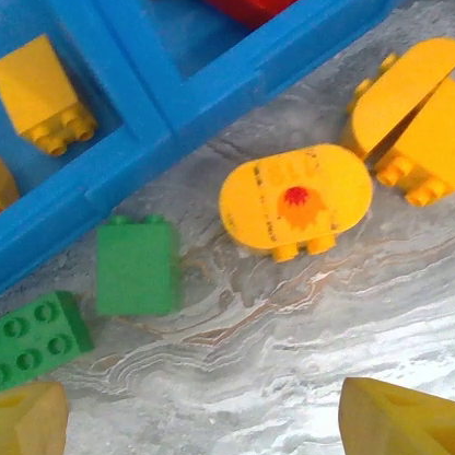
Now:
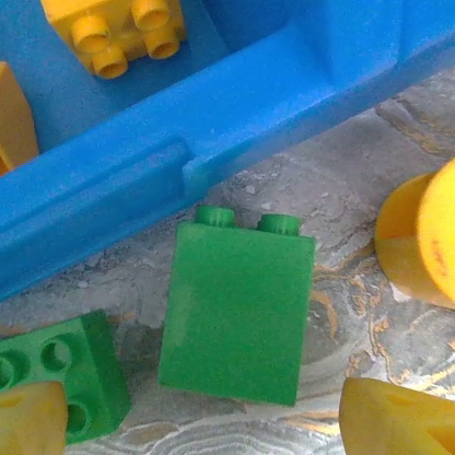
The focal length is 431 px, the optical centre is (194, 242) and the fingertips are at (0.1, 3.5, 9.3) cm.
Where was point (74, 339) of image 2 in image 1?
[52, 304]
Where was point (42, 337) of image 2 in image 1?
[33, 305]
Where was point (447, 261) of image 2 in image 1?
[236, 223]
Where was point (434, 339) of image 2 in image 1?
[267, 277]
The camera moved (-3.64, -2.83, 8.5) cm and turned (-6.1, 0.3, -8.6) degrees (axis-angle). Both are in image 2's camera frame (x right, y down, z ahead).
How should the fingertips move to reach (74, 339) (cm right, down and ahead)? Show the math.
Match in image 1: (52, 304)
Lens distortion: small
Corrected for the turn = (52, 304) rotated by (6.1, -0.3, 8.6) degrees = (46, 236)
Disparity in y = 236 − 339 = -103 px
Pixels from centre = 236 − 242 = -6 px
Depth = (focal length × move down − pixels from centre × move ahead) ÷ disparity = (431 × (-2.83) − (-6) × 8.5) ÷ (-103) = (-1219.73 − (-51)) ÷ (-103) = -1168.73 ÷ (-103) = 11.3 cm
Right of the camera = (x − centre x) × depth ÷ focal length = (74 − 194) × 11.3 ÷ 431 = -3.1 cm
Down from the camera = (y − centre y) × depth ÷ focal length = (339 − 242) × 11.3 ÷ 431 = 2.5 cm
From the fingertips = (right, down, depth) − fingertips = (-3.1, 2.5, 11.3) − (0.1, 3.5, 9.3) = (-3.2, -1.0, 2.0) cm
Is that point where the fingertips would close? no
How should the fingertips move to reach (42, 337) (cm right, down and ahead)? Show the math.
Match in image 1: (33, 305)
Lens distortion: small
Corrected for the turn = (33, 305) rotated by (6.1, -0.3, 8.6) degrees = (27, 234)
Disparity in y = 234 − 337 = -103 px
Pixels from centre = 234 − 242 = -8 px
Depth = (focal length × move down − pixels from centre × move ahead) ÷ disparity = (431 × (-2.83) − (-8) × 8.5) ÷ (-103) = (-1219.73 − (-68)) ÷ (-103) = -1151.73 ÷ (-103) = 11.2 cm
Right of the camera = (x − centre x) × depth ÷ focal length = (42 − 194) × 11.2 ÷ 431 = -3.9 cm
Down from the camera = (y − centre y) × depth ÷ focal length = (337 − 242) × 11.2 ÷ 431 = 2.5 cm
From the fingertips = (right, down, depth) − fingertips = (-3.9, 2.5, 11.2) − (0.1, 3.5, 9.3) = (-4.0, -1.0, 1.9) cm
Is that point where the fingertips would close? no
